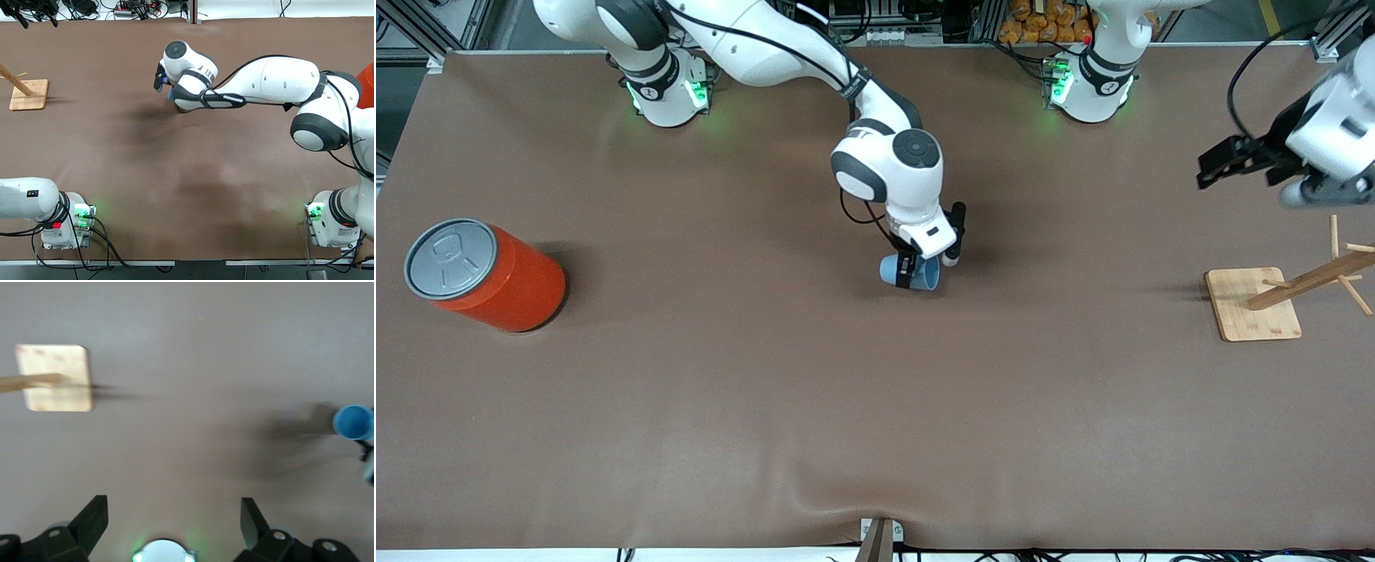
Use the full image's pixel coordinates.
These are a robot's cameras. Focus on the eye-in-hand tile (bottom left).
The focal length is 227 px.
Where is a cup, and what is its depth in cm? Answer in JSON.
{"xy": [353, 422], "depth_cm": 53.2}
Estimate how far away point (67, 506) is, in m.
0.665
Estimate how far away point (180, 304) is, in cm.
51.7
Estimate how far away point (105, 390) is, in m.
0.571
